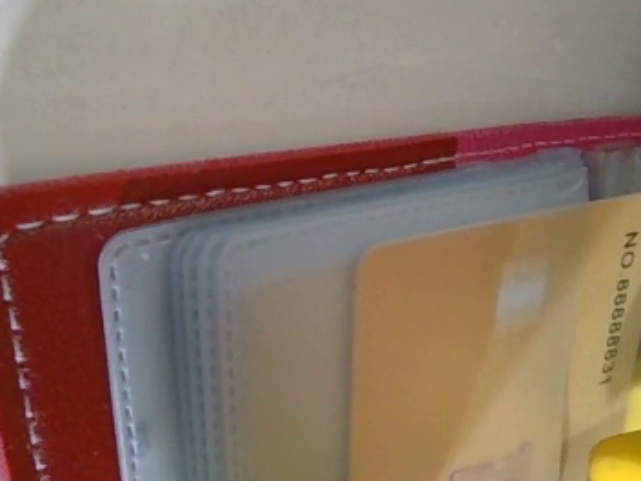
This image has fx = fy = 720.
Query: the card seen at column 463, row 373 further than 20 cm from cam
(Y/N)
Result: N
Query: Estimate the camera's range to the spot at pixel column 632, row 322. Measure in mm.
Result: roughly 112 mm
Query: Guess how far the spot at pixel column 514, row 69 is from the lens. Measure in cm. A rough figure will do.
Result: roughly 10 cm
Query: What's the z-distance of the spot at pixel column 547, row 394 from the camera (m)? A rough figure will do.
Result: roughly 0.10 m
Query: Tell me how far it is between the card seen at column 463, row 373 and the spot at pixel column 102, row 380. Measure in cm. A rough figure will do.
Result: roughly 5 cm
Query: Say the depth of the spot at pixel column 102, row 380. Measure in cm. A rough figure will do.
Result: roughly 7 cm
